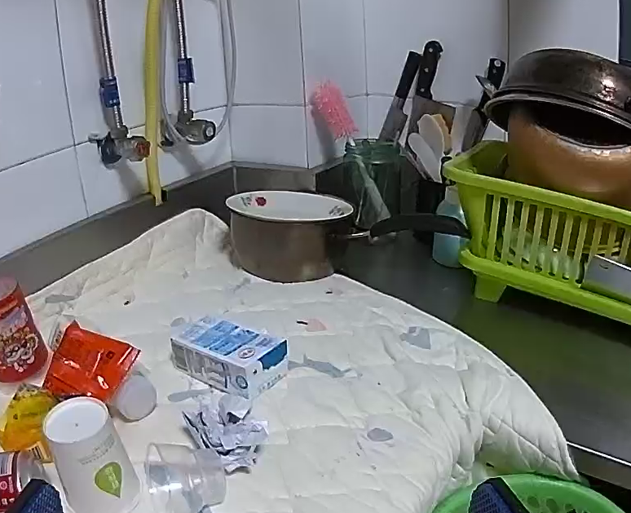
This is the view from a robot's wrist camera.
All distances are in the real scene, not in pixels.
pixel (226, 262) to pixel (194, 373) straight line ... 11.5 inches
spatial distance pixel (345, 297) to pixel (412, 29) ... 21.5 inches
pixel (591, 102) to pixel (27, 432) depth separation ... 4.8 inches
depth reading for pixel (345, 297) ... 26.1 inches
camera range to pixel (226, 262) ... 30.2 inches
